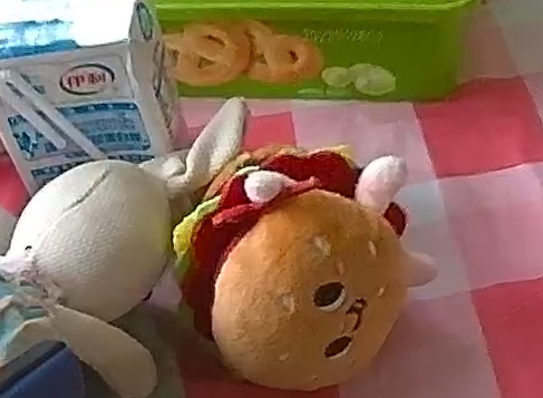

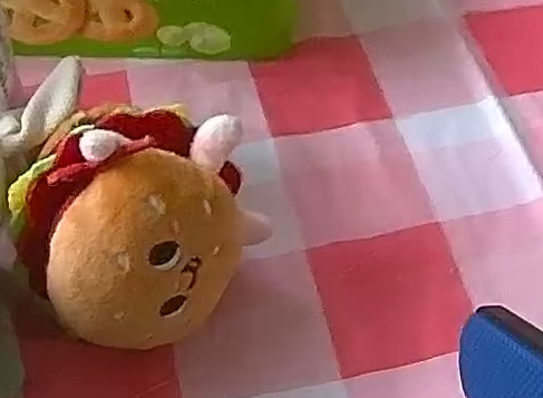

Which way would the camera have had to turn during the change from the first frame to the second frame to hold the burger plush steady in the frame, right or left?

left

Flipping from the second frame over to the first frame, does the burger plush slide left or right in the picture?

right

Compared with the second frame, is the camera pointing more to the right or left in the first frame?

left

